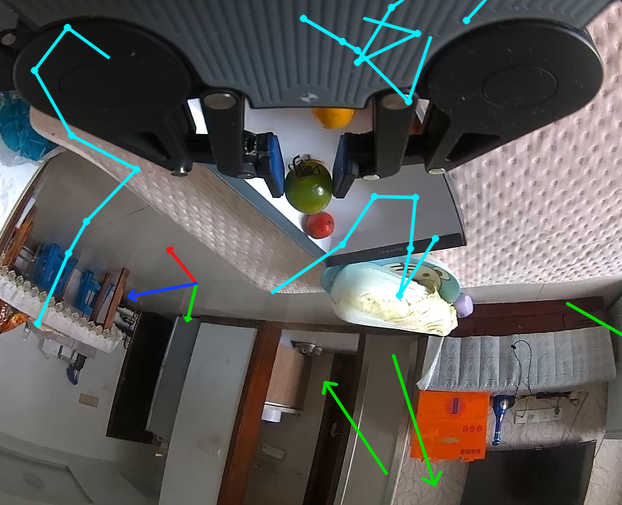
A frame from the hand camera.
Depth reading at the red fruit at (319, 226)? Approximately 0.334 meters.
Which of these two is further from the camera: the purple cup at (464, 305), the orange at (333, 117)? The purple cup.
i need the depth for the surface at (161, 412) Approximately 2.694 meters.
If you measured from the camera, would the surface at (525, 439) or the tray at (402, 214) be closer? The tray at (402, 214).
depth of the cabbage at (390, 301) Approximately 0.386 meters.
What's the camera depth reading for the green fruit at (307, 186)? Approximately 0.146 meters.
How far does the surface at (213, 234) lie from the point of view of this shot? Approximately 0.447 meters.
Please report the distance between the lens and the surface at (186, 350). Approximately 3.018 meters.
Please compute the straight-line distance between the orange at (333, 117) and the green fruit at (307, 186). Approximately 0.081 meters.
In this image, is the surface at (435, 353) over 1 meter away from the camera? Yes.
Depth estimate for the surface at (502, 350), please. Approximately 1.323 meters.
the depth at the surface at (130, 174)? Approximately 0.340 meters.
